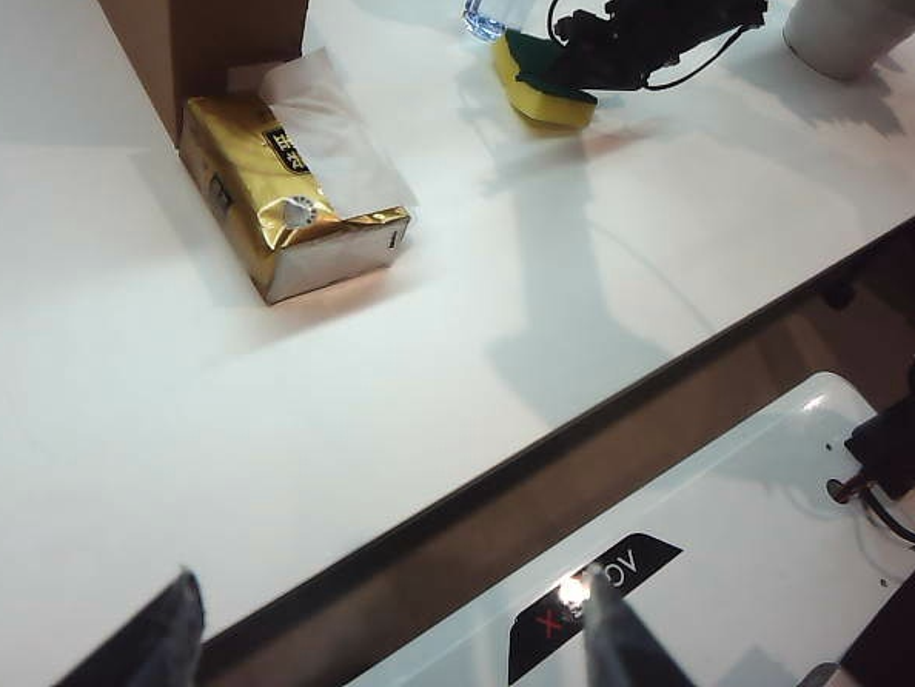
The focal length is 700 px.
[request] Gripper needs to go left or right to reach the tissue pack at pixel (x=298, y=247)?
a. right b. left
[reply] b
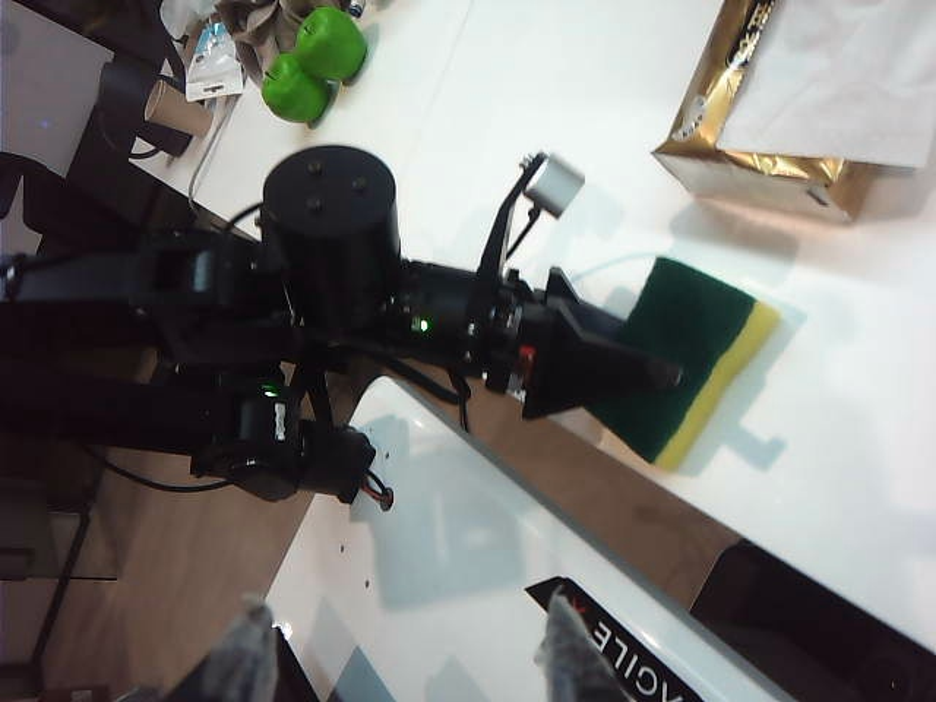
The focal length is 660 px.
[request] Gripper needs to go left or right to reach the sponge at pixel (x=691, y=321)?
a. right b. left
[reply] a
